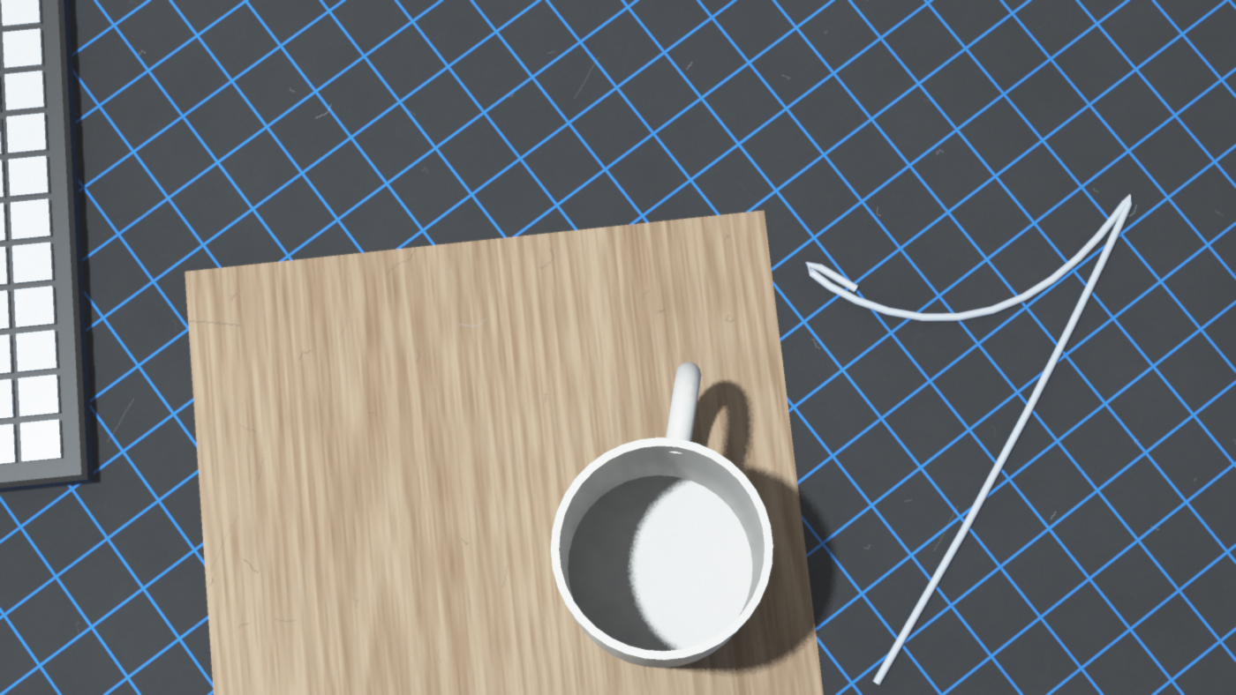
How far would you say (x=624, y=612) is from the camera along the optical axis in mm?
854

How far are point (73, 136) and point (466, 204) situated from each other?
0.564ft

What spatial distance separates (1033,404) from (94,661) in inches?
15.96

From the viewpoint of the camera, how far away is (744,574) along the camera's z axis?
85.6 centimetres

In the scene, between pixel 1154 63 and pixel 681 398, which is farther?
pixel 1154 63

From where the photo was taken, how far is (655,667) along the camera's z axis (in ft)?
2.792

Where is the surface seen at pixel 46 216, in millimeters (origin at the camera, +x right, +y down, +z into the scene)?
(-242, -55, 876)

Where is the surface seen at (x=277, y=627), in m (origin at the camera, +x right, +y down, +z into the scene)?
(-0.141, 0.116, 0.859)

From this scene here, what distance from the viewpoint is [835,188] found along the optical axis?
2.924 ft

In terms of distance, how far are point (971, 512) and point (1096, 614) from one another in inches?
2.58

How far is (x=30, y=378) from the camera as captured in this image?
0.863 m

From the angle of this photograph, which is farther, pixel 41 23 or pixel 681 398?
pixel 41 23

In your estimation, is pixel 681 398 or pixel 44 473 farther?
pixel 44 473

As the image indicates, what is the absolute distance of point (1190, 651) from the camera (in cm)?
85.3

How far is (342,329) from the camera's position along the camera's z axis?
88.2 cm

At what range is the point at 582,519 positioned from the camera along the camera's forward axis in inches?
33.91

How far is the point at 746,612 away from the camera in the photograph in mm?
764

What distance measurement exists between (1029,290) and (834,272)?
83 millimetres

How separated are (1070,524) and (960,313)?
99mm

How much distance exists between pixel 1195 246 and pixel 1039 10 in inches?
4.86

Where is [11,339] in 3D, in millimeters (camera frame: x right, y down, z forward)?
(-254, -4, 869)
